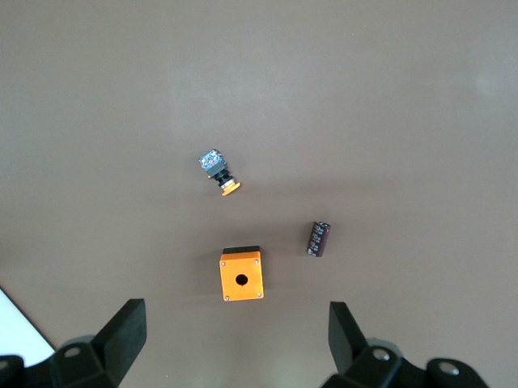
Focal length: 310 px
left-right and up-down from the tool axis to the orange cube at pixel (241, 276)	2.1 centimetres left, 13.2 centimetres down
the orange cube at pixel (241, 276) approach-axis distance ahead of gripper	38.8 centimetres
